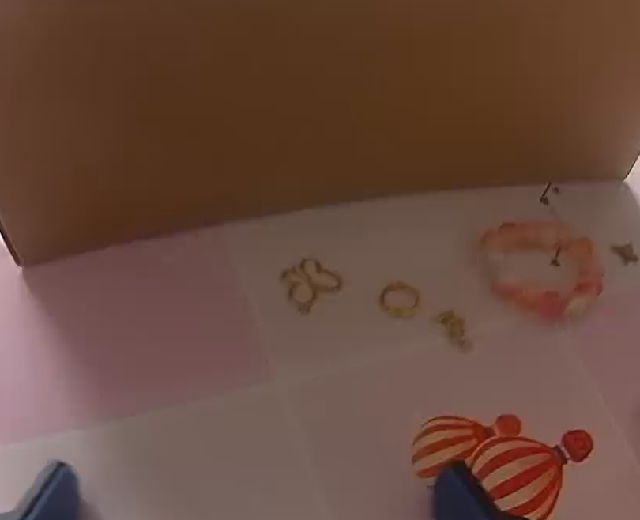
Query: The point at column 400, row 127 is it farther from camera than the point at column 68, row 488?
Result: yes
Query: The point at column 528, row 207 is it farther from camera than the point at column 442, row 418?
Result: yes
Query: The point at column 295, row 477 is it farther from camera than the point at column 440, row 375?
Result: no
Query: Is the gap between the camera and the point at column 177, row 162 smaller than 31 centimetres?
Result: yes
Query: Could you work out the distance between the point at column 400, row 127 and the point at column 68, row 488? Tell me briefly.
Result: approx 15.0 centimetres
